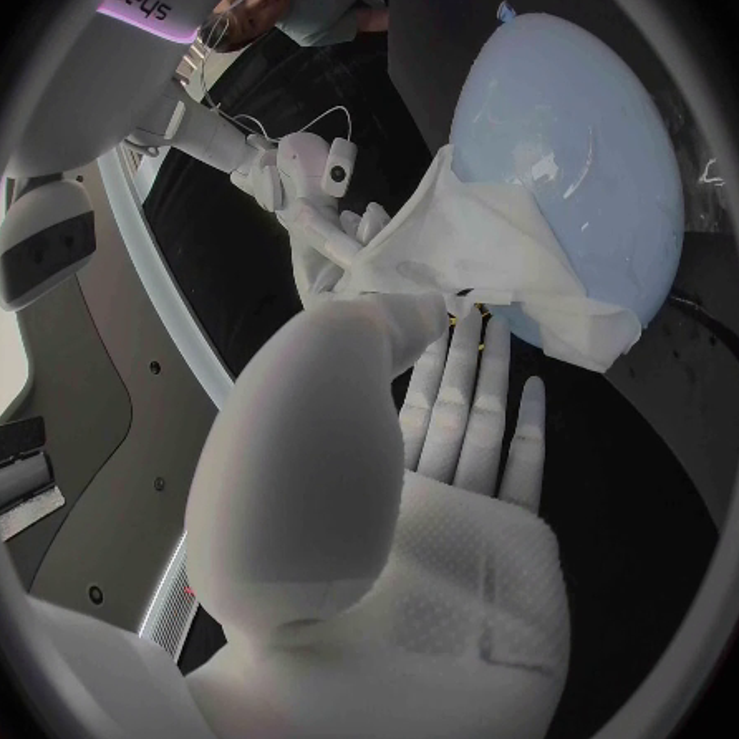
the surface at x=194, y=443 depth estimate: 1163 millimeters
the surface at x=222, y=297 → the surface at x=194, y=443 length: 790 millimeters
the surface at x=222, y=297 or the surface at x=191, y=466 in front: the surface at x=191, y=466
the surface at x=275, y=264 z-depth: 1136 millimeters
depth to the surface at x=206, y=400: 1340 millimeters
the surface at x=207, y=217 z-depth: 1019 millimeters
